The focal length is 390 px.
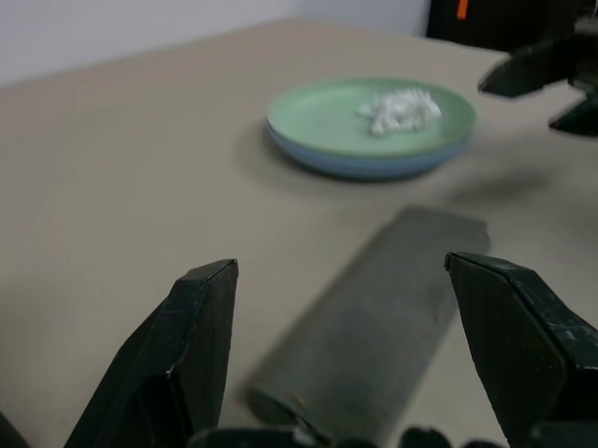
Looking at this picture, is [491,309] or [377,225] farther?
[377,225]

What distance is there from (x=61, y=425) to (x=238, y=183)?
19.3 cm

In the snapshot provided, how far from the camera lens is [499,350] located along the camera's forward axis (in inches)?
3.03

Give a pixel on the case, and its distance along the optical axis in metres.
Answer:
(376, 321), 0.191 metres

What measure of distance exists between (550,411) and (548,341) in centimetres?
1.2

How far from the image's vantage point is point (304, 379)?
16.4cm

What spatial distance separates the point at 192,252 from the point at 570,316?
209 mm

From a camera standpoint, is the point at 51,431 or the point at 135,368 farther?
the point at 51,431

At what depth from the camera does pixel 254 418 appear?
0.527 feet

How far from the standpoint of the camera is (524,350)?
69 millimetres

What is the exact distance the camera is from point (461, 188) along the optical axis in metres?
0.295

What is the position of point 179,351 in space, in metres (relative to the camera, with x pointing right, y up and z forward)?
(-0.020, -0.021, 0.063)

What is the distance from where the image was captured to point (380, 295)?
204 mm

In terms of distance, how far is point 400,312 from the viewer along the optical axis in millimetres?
196

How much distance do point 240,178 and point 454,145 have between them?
6.85 inches

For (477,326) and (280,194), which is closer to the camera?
(477,326)

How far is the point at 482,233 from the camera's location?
9.91 inches

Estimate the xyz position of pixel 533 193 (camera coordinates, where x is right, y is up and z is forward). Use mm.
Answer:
(178, 23, 287)
